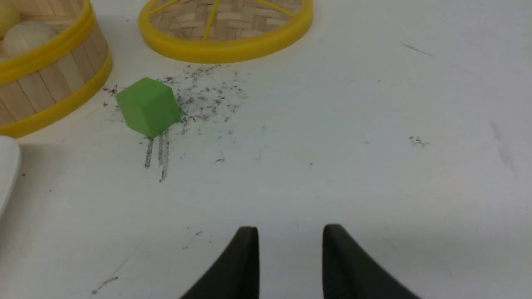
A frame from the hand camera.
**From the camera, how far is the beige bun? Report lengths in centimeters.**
35.5

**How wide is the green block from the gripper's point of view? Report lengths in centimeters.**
4.9

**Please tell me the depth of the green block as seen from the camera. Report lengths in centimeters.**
30.6

